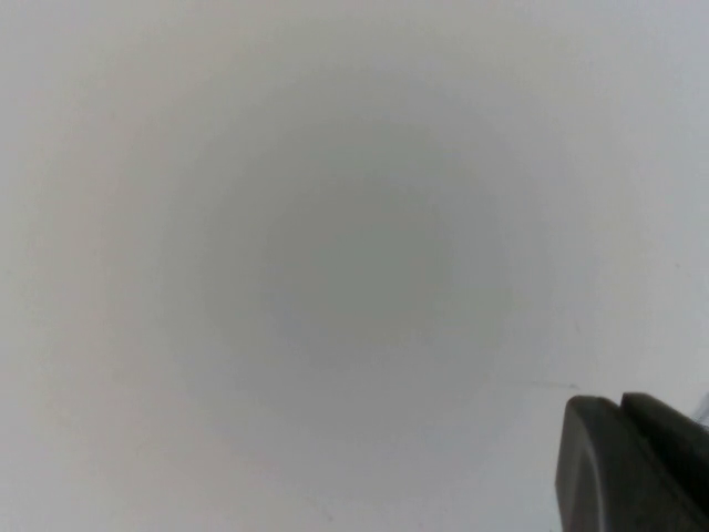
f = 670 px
Input: camera to the spot at pixel (357, 321) distance pls
Output: 54.3 cm
Input: camera to the spot at pixel (266, 96) distance pls
Output: 51.2 cm
Input: camera to the spot at pixel (13, 151) distance pls
Output: 46.3 cm
